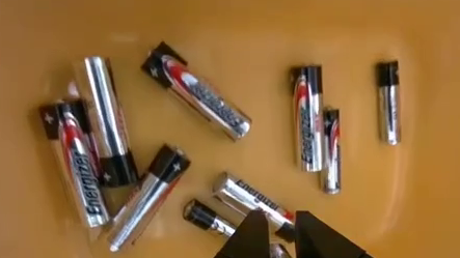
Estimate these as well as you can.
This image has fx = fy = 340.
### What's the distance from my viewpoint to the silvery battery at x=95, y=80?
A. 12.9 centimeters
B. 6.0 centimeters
A.

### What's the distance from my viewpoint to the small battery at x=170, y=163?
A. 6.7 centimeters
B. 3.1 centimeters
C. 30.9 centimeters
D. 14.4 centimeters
D.

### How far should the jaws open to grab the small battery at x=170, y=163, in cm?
1.2 centimeters.

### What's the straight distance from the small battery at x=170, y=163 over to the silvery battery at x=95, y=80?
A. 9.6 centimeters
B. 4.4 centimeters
B.

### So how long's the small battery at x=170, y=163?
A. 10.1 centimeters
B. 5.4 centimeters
B.

